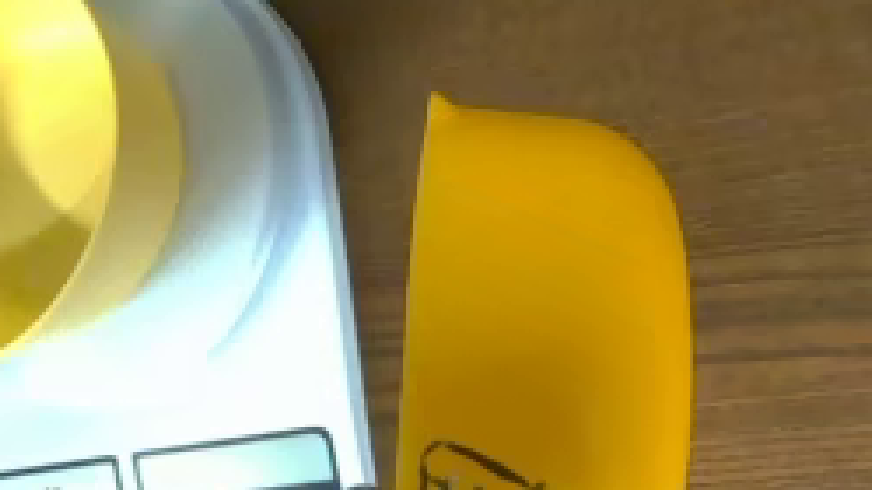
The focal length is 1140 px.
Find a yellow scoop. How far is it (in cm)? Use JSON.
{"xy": [551, 344], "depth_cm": 11.2}
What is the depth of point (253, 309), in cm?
33.2
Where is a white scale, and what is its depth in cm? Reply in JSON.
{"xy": [155, 446], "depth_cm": 34.0}
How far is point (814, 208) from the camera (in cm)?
29.9
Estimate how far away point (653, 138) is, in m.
0.319
